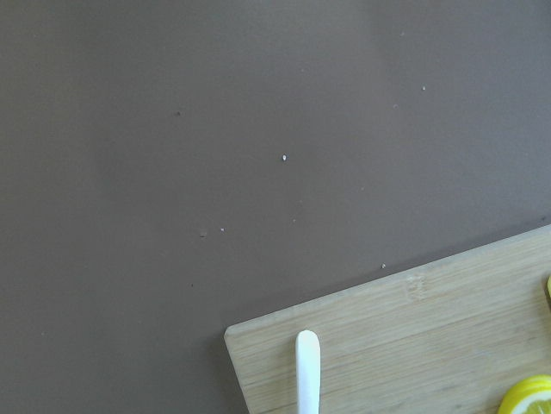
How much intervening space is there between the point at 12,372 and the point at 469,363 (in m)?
0.351

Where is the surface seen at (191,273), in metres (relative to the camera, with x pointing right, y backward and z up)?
(-0.066, -0.308, -0.053)

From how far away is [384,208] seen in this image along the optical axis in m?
0.299

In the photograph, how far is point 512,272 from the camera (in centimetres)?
27.9

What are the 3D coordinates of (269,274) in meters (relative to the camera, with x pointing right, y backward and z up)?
(-0.005, -0.305, -0.053)

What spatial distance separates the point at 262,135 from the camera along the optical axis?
0.989ft

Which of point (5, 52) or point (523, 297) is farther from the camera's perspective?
point (5, 52)

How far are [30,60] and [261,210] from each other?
21.4 centimetres

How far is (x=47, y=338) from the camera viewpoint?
315mm

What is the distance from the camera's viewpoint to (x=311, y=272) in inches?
11.93

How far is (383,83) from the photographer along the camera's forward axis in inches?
11.63

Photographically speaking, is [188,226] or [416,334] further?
[188,226]

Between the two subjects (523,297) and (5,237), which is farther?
(5,237)

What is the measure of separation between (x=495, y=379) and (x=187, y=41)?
1.094 feet

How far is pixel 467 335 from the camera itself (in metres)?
0.281

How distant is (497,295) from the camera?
0.280m

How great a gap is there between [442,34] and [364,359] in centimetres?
24.2

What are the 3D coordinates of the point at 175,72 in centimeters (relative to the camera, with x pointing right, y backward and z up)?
(-7.7, -30.3, 10.1)

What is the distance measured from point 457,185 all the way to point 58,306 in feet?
1.055

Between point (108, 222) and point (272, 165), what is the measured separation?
135mm

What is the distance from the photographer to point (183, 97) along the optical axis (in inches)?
11.94
